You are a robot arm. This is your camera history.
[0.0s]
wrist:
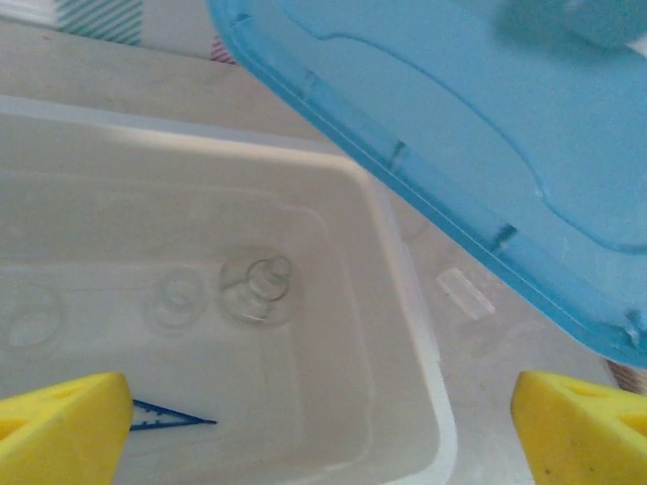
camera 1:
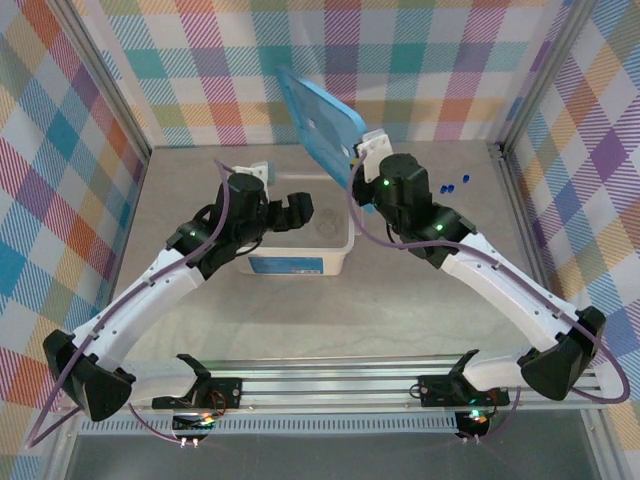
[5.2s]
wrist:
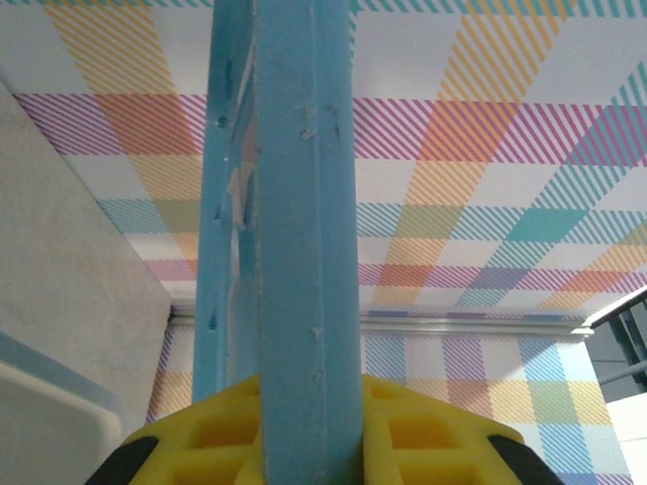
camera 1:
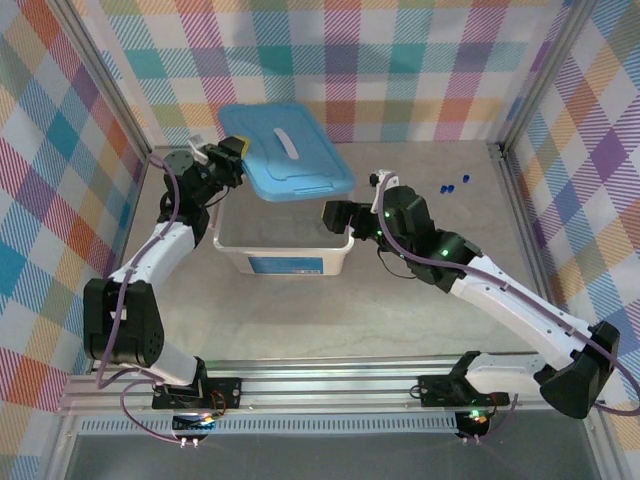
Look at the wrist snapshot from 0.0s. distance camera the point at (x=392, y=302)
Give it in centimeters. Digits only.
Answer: 27.3
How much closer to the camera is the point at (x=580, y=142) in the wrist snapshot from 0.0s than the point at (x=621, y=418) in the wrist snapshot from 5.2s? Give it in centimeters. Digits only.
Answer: 161.0
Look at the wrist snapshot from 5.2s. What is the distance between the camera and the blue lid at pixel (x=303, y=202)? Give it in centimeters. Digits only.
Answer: 5.8
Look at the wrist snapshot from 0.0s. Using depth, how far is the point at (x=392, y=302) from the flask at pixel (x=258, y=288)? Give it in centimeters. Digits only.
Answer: 13.0
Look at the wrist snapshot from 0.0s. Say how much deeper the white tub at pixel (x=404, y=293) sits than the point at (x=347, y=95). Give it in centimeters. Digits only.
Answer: 4.9
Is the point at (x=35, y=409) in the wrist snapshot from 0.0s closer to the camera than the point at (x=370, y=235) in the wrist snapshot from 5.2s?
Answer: yep
